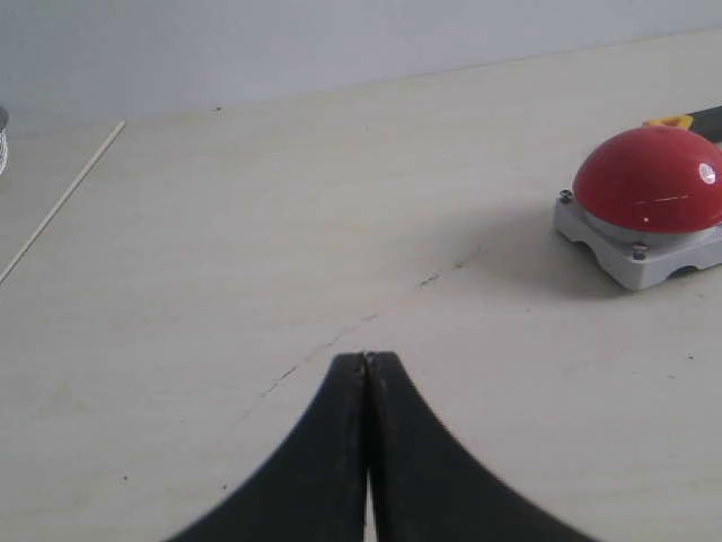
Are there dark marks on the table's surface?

Yes, there are dark scuffs and specks on it.

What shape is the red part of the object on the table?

It is a rounded dome.

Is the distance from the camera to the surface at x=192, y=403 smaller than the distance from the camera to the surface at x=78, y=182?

yes

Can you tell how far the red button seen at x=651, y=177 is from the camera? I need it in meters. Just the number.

0.303

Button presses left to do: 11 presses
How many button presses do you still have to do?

I have 11 presses left to do.

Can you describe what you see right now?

I see a pale, scuffed tabletop with a big red dome-shaped button on a grey base at the right, a thin light stick at the left, and my dark gripper at the bottom.

